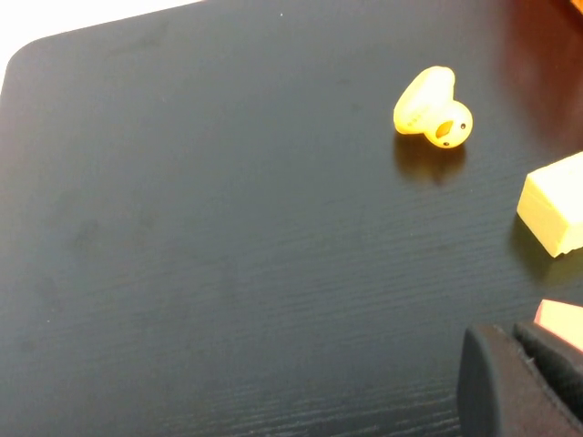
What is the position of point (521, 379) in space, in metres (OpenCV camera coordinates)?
(0.037, 0.024, 0.087)

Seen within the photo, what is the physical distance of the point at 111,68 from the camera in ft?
1.582

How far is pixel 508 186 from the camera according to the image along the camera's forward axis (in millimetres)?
343

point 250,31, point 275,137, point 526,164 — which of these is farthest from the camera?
point 250,31

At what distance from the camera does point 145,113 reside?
439 mm

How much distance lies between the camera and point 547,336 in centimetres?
10.4

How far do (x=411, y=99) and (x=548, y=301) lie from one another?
0.510 ft

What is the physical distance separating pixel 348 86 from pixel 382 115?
41 mm

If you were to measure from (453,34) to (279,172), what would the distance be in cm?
18.7

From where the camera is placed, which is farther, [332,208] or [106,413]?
[332,208]

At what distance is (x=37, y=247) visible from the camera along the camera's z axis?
374 millimetres

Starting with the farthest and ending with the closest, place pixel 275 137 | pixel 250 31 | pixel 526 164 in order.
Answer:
pixel 250 31, pixel 275 137, pixel 526 164

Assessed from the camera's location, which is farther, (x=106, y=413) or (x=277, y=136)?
(x=277, y=136)

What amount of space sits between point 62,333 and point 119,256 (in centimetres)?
5.8

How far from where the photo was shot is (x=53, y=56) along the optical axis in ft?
1.664

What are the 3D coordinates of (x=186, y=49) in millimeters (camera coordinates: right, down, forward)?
(-89, -154, 481)

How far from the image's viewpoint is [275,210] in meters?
0.360

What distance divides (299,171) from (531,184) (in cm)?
14.7

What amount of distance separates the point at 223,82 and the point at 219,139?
0.065 m

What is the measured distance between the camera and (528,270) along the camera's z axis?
0.307m

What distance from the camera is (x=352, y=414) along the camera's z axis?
10.87 inches

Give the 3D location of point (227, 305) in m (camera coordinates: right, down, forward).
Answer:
(-0.036, 0.047, 0.324)
